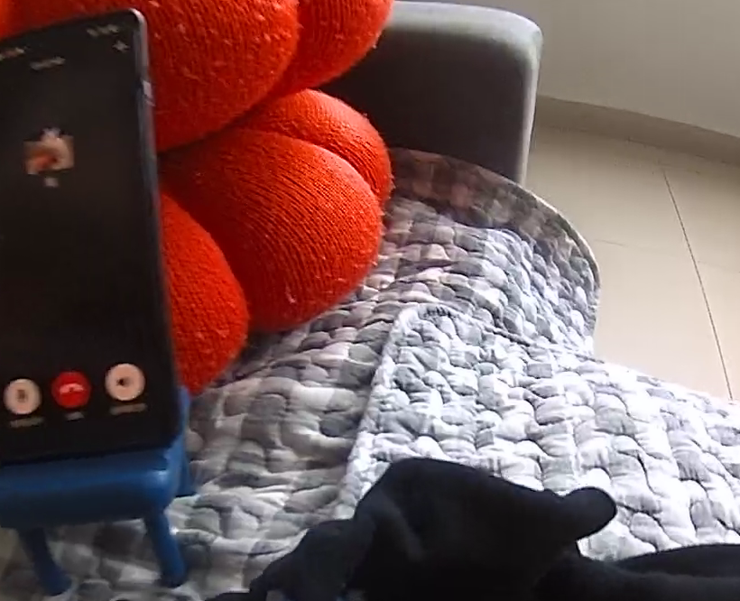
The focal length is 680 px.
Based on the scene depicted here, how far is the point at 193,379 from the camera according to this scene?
295mm

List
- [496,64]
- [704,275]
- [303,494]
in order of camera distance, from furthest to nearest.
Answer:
[704,275] → [496,64] → [303,494]

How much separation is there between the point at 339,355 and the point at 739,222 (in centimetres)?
149.6

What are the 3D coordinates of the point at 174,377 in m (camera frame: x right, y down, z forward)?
(-0.067, 0.025, 0.225)

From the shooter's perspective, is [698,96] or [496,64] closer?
[496,64]

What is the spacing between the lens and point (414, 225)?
18.26 inches

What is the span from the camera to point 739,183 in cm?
170.9

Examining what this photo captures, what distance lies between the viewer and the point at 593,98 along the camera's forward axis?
187.7 cm

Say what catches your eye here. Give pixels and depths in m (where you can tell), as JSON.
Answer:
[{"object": "small blue chair stand", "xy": [105, 500], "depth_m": 0.209}, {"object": "phone", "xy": [69, 238], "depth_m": 0.220}, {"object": "orange cushion", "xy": [159, 112]}, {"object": "quilt", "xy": [500, 374], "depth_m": 0.346}]

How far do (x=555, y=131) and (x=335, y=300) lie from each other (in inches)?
68.10

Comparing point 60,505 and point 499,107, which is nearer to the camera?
point 60,505

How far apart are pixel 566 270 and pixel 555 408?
24.6 centimetres

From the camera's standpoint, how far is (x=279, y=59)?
0.29 m

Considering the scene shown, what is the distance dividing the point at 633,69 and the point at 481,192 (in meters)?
1.58

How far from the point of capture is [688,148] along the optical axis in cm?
186.2

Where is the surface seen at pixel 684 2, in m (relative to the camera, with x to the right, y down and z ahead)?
(0.892, -0.895, 1.651)

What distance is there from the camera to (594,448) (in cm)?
27.8

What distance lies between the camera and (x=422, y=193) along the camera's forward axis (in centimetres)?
52.8
